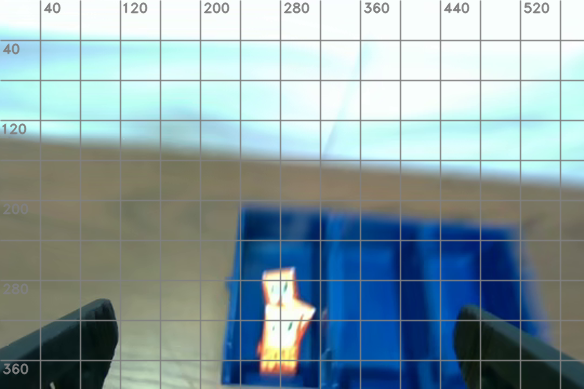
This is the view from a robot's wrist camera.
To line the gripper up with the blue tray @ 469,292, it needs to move 0.218 m right.
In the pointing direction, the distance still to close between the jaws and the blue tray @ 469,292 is 0.274 m.
